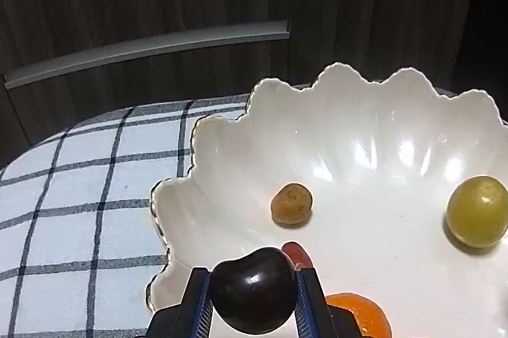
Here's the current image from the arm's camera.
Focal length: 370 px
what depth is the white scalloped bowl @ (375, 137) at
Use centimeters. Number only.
27.6

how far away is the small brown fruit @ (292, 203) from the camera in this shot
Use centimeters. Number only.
23.3

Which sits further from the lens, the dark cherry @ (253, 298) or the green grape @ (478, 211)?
green grape

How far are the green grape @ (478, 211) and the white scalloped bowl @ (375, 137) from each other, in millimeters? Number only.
105

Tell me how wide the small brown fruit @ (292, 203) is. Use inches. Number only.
1.1

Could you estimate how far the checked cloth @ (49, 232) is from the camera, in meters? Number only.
0.249

